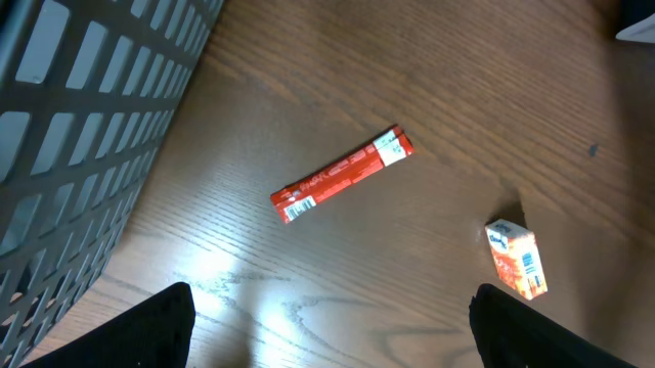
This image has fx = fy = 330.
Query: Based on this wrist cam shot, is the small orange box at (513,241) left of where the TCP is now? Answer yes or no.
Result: No
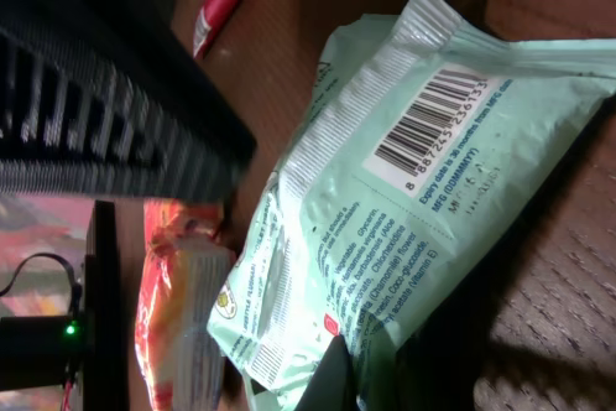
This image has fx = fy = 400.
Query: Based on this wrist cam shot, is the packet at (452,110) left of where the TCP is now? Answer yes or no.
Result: No
